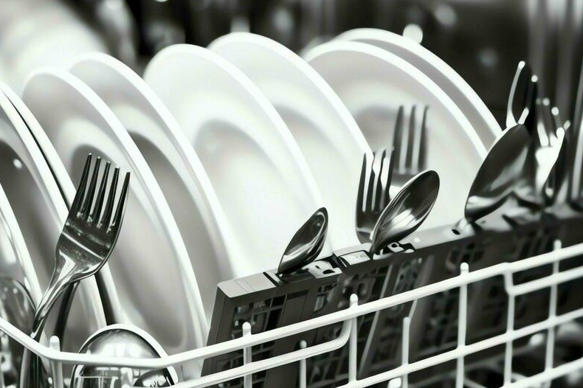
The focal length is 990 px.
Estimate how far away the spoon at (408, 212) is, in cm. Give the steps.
Edge pixels: (437, 173), (369, 254)
Real span across the line of sight ≈ 6.5 cm
Span in the image = √((437 − 369)² + (254 − 173)²) = 106 px
Depth = focal length × real span ÷ span in the image = 990 × 6.5 ÷ 106 = 60.7 cm
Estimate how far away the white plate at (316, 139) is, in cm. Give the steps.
Edge pixels: (229, 33), (357, 245)
Real span across the line of sight ≈ 18.9 cm
Span in the image = √((357 − 229)² + (245 − 33)²) = 248 px
Depth = focal length × real span ÷ span in the image = 990 × 18.9 ÷ 248 = 75.4 cm
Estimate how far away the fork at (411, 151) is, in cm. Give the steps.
Edge pixels: (403, 105), (402, 185)
Real span across the line of sight ≈ 6.1 cm
Span in the image = √((403 − 402)² + (185 − 105)²) = 80 px
Depth = focal length × real span ÷ span in the image = 990 × 6.1 ÷ 80 = 75.5 cm
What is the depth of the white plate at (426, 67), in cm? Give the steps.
Edge pixels: (358, 28), (501, 133)
Real span across the line of sight ≈ 14.1 cm
Span in the image = √((501 − 358)² + (133 − 28)²) = 177 px
Depth = focal length × real span ÷ span in the image = 990 × 14.1 ÷ 177 = 78.9 cm
